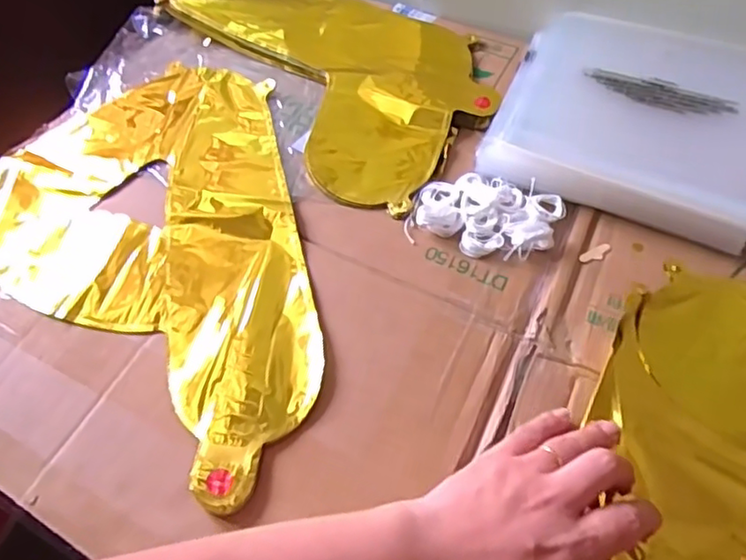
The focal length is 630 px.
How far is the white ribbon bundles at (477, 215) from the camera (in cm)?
48.7
